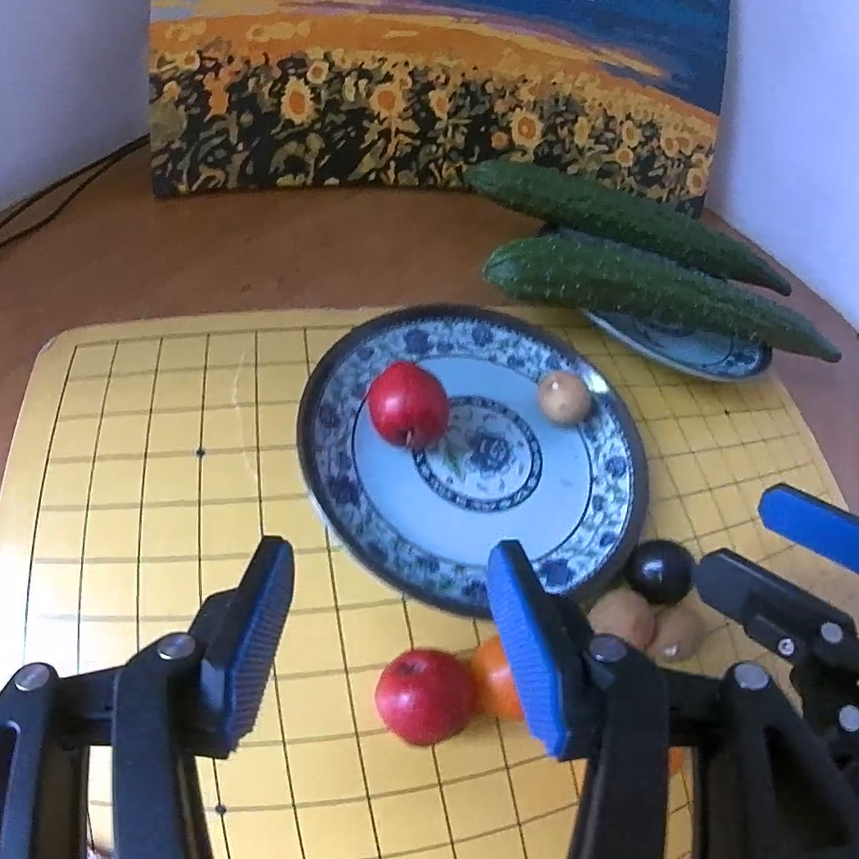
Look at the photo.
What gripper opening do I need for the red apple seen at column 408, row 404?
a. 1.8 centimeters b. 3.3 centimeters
b

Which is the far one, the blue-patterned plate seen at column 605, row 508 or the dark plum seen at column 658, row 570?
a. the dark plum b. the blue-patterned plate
b

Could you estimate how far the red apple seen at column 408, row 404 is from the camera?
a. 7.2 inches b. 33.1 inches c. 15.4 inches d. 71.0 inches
a

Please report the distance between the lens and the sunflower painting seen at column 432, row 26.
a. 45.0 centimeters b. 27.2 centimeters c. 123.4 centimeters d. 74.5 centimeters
b

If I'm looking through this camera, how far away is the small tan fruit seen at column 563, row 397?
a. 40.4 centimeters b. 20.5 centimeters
b

